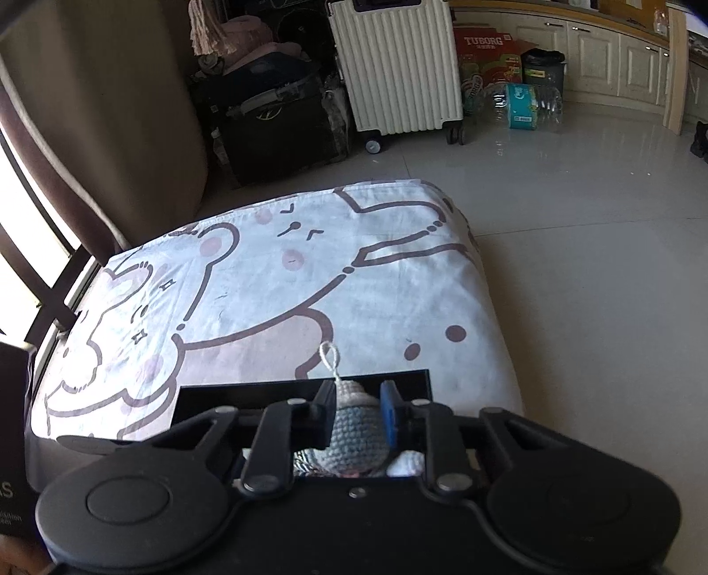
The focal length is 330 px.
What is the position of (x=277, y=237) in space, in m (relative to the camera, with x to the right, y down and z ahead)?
(-0.120, -0.100, 0.458)

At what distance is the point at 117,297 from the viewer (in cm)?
47.6

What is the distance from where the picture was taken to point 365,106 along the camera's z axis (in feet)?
2.84

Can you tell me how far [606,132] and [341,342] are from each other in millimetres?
1348

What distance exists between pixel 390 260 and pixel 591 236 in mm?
501

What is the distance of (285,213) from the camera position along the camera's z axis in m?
0.49

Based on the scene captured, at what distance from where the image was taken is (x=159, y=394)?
0.31m

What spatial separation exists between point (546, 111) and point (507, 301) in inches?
32.61

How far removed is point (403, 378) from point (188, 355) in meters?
0.27

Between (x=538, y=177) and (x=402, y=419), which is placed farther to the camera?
(x=538, y=177)

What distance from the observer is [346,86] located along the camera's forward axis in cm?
82.0

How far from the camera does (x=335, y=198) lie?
0.48m

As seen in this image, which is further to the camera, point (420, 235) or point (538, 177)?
point (538, 177)

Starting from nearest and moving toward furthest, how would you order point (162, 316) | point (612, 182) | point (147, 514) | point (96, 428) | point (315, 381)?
point (147, 514), point (315, 381), point (96, 428), point (162, 316), point (612, 182)

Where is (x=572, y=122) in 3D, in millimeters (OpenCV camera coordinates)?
(852, -742, 965)

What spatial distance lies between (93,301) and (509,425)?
0.72 m

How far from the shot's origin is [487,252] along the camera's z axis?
0.59m

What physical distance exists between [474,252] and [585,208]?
461mm

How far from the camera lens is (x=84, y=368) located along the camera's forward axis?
14.87 inches

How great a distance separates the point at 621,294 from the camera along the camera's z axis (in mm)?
459

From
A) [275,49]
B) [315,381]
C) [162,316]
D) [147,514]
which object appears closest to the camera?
[147,514]

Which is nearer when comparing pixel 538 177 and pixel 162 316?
pixel 162 316

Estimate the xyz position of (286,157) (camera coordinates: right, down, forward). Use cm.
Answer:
(-22.8, -46.0, 92.5)
